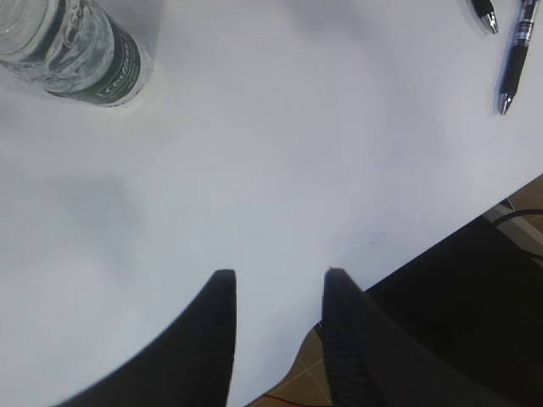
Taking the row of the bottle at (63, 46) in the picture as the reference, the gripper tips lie below it.
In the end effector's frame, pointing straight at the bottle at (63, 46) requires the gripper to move up.
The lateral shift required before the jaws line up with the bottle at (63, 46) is 10.8 cm left.
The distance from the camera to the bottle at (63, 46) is 21.2 cm.
